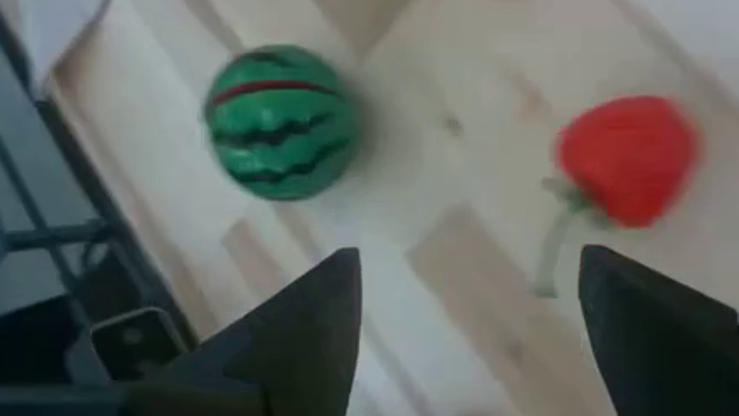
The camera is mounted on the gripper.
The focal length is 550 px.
Q1. Is the gripper pointing at the green striped ball tightly enough, meaning within 25 millimeters?
A1. nope

Q2. How far apart sideways are the gripper tips and the red strawberry, and in what direction in millimeters?
A2. right by 50 millimeters

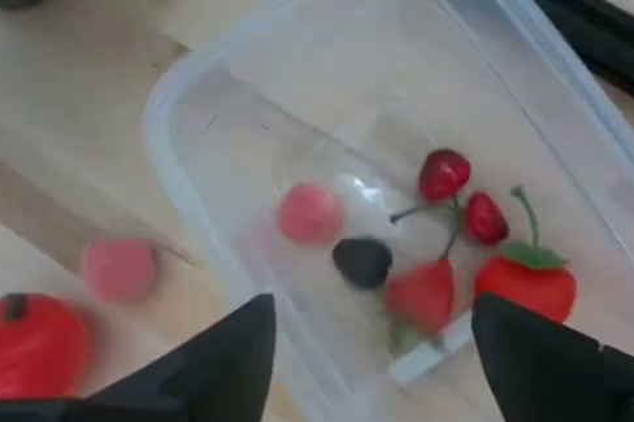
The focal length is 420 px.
Q3. Is the gripper pointing at the strawberry tightly enough, meaning within 30 millimeters?
A3. nope

Q4. How far apart sideways are the gripper tips and the red fruit, and in what direction in millimeters?
A4. left by 143 millimeters

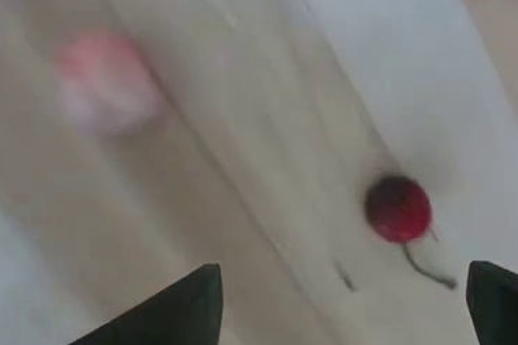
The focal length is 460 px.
Q5. Is the gripper pointing at the dark red cherry @ x=399, y=209 tightly enough, meaning within 40 millimeters?
A5. yep

